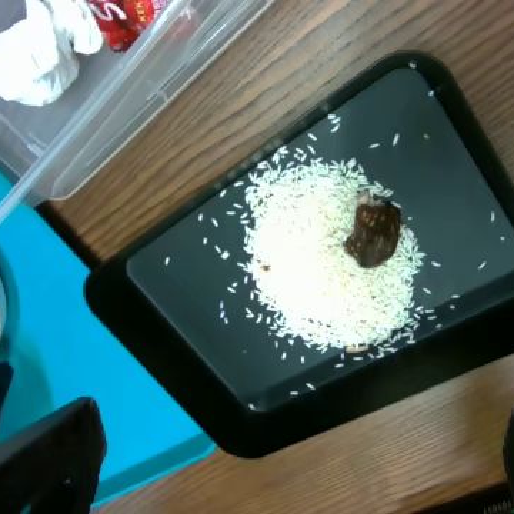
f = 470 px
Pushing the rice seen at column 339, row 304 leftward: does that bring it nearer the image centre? yes
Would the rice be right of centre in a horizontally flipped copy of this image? no
